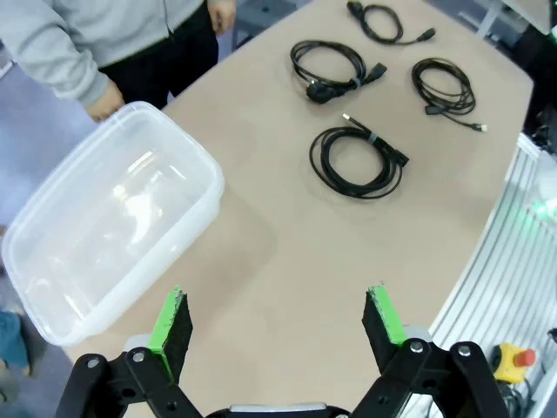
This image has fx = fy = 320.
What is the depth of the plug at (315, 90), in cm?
57.8
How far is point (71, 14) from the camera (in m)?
0.405
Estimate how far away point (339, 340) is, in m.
0.426
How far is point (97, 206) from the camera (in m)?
0.474
